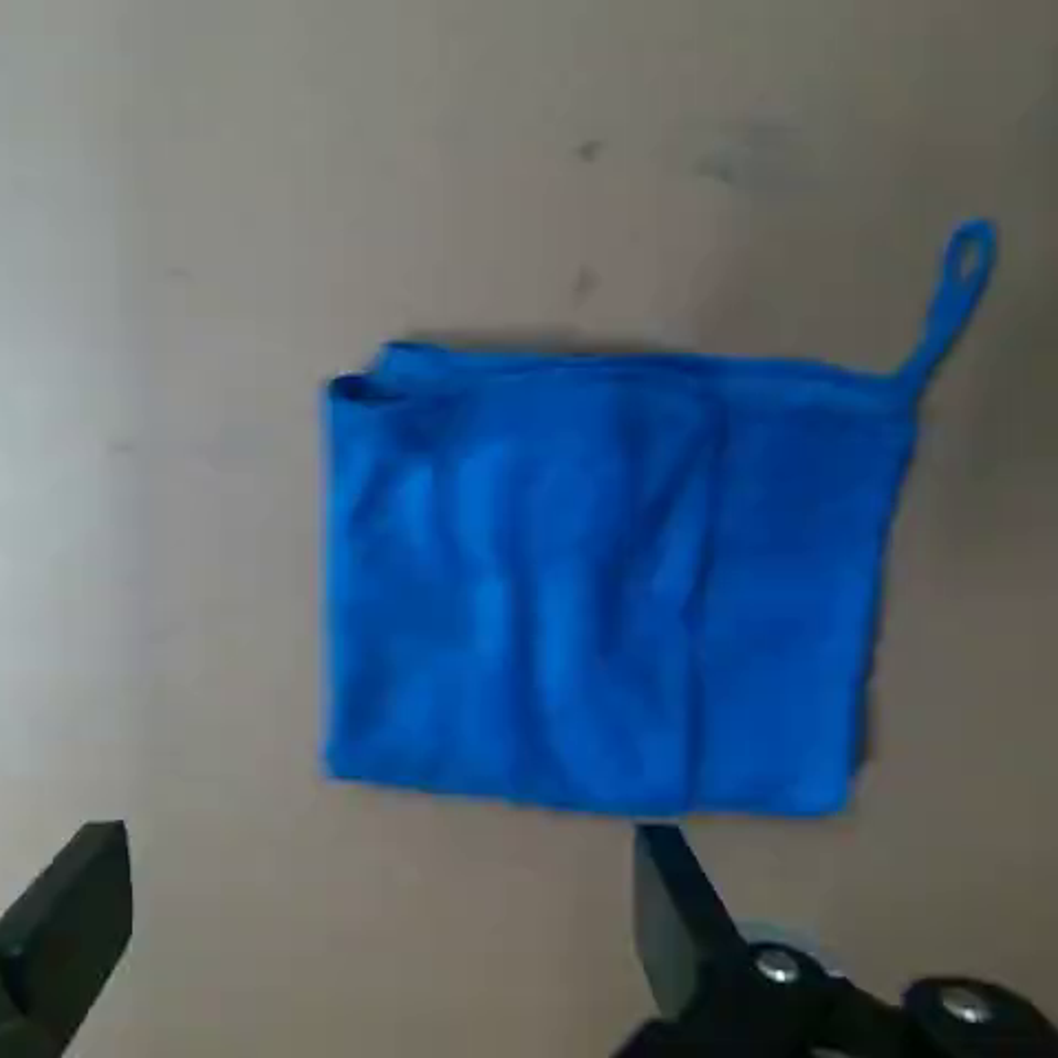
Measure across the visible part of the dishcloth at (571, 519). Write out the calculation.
True size ~ 16.9 cm
Edges: (325, 519), (891, 519)
Apparent size = 891 - 325 = 566 px
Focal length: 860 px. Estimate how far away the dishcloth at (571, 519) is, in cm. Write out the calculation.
Depth = focal length * true size / apparent size = 860 * 16.9 / 566 = 25.7 cm
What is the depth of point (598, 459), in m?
0.246
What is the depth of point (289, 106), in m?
0.232
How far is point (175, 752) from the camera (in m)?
0.290
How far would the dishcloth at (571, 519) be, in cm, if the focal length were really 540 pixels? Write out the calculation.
Depth = focal length * true size / apparent size = 540 * 16.9 / 566 = 16.1 cm
